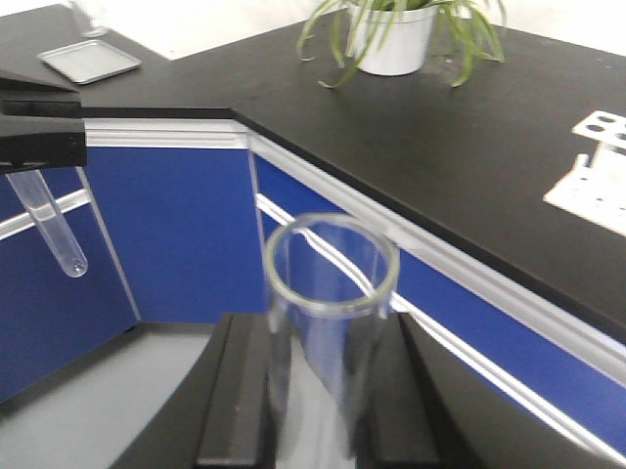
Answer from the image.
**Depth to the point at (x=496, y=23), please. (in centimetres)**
119.5 cm.

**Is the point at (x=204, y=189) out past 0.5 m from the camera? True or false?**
True.

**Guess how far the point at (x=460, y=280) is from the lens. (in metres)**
0.664 m.

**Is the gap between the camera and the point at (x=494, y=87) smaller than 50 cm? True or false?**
False.

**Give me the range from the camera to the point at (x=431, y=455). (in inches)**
3.0 in.

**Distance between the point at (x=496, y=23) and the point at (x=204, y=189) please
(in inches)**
31.8 in.

